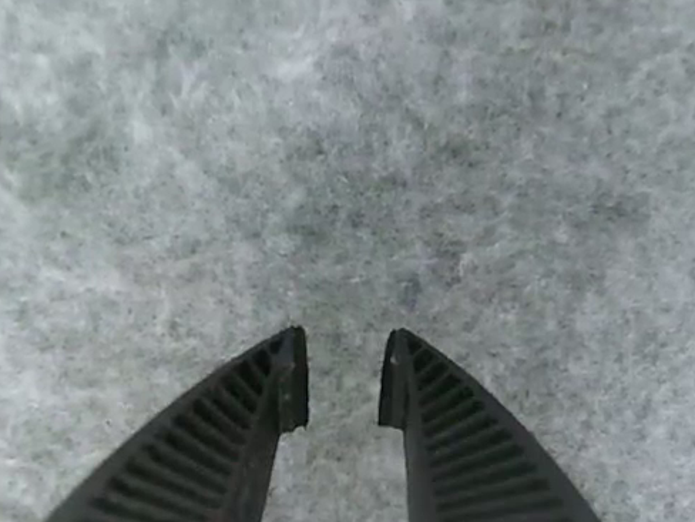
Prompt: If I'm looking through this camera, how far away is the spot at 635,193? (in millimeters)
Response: Depth: 139 mm.

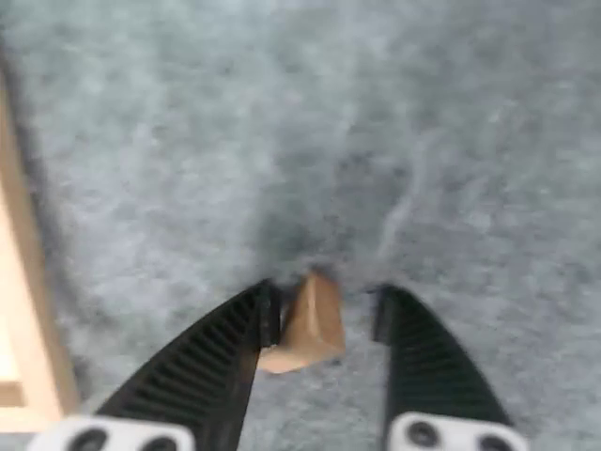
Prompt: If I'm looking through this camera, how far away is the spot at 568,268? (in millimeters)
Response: Depth: 118 mm.

